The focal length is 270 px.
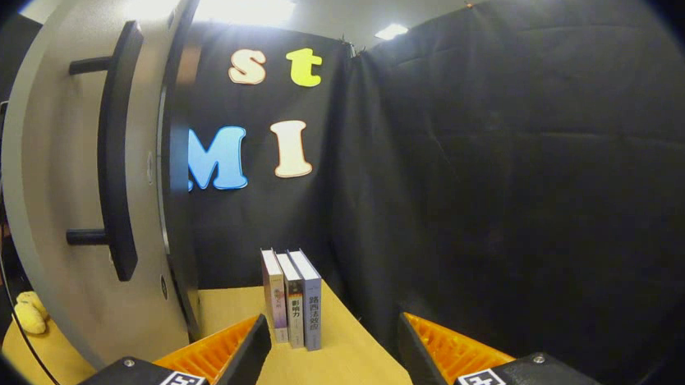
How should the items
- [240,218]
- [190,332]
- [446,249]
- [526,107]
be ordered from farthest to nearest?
1. [240,218]
2. [446,249]
3. [526,107]
4. [190,332]

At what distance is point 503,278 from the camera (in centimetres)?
58.7

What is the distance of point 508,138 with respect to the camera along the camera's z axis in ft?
2.01

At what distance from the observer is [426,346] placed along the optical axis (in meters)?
0.10

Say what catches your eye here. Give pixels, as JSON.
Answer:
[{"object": "grey cabinet door", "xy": [53, 245]}]

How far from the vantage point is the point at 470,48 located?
0.71 metres

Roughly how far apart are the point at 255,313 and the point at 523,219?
2.507 feet

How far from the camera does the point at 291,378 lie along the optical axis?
1.262ft

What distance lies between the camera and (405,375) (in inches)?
15.97

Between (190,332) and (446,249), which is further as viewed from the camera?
(446,249)

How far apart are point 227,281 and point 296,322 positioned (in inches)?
19.83

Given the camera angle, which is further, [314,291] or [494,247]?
[494,247]

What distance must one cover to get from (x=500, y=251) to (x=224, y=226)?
91.0 cm

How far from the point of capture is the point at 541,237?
20.53 inches

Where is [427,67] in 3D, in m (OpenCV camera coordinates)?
(0.339, -0.561, 0.885)

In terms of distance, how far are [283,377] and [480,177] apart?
75.3 cm

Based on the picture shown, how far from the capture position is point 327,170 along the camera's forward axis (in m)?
1.12

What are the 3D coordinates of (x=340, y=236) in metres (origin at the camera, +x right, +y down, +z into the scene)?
(-0.008, 0.202, 1.054)
